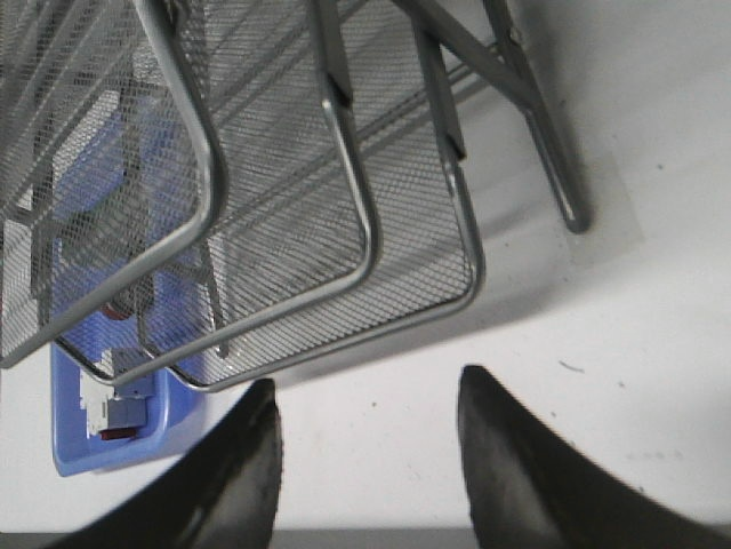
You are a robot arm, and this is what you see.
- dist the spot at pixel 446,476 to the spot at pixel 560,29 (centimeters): 22.3
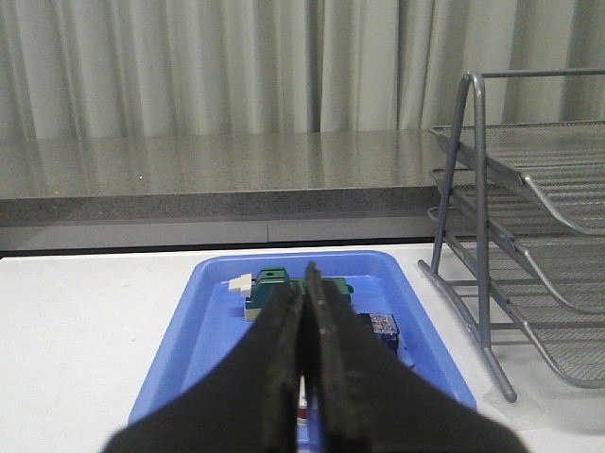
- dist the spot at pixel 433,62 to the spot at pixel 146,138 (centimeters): 80.0
